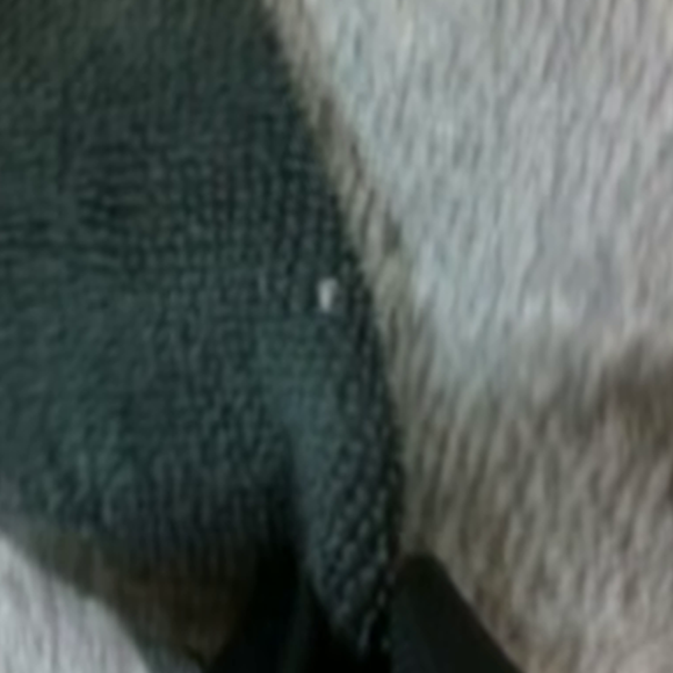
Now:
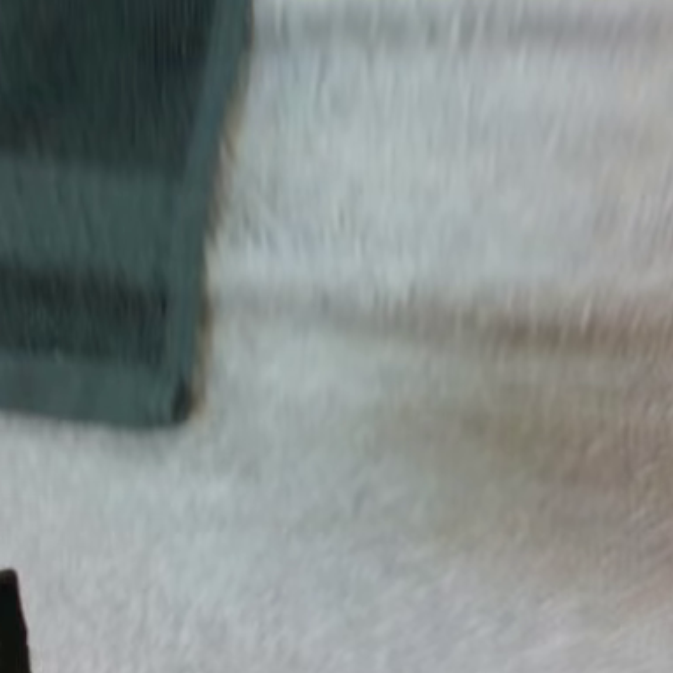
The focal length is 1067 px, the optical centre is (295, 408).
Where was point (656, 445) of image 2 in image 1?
out of view
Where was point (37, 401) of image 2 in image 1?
out of view
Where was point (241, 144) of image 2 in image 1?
out of view
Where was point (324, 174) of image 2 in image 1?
out of view
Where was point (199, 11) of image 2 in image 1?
out of view
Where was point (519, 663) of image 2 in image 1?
out of view
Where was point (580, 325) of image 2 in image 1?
out of view
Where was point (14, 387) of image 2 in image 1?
out of view
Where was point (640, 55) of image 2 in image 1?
out of view
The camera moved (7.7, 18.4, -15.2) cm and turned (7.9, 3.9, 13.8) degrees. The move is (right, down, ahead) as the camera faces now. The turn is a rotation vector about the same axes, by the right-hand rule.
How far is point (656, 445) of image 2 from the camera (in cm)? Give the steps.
Same point in image 1: out of view, so can't triangulate
Depth by eye ≈ 24.0 cm
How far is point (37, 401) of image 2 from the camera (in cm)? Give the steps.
Same point in image 1: out of view, so can't triangulate
Depth by eye ≈ 27.8 cm
